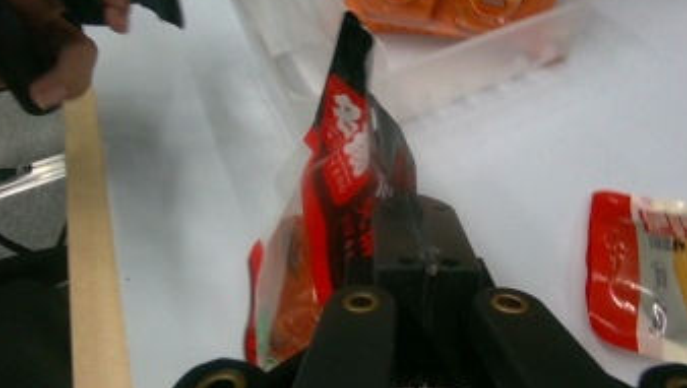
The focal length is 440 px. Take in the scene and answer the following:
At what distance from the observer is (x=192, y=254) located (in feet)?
0.843

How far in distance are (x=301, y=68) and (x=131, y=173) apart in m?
0.148

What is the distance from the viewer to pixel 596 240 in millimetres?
214

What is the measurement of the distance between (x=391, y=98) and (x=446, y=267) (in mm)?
206

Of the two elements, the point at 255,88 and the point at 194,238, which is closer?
the point at 194,238

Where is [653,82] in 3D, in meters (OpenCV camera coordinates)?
(0.213, -0.077, 0.295)

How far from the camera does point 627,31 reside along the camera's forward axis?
33.3 cm

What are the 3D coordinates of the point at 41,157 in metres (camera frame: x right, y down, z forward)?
(-0.881, -0.106, 1.334)

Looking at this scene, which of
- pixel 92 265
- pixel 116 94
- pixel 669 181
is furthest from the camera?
pixel 116 94

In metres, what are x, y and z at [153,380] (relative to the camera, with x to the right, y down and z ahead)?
(-0.092, 0.090, 0.213)

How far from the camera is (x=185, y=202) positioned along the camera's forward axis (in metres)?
0.283

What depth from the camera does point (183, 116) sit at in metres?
0.336

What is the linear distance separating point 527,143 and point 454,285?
227 mm

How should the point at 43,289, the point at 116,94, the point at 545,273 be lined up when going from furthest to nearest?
the point at 116,94 → the point at 43,289 → the point at 545,273

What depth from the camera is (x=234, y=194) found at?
0.923ft

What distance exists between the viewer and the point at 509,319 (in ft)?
0.215

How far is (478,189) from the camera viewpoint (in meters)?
0.258

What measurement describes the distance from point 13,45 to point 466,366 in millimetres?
267

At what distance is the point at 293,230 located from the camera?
0.489ft

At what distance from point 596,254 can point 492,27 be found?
0.588ft

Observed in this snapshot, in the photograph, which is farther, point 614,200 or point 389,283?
point 614,200

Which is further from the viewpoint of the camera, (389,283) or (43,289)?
(43,289)

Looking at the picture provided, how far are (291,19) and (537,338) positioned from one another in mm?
343
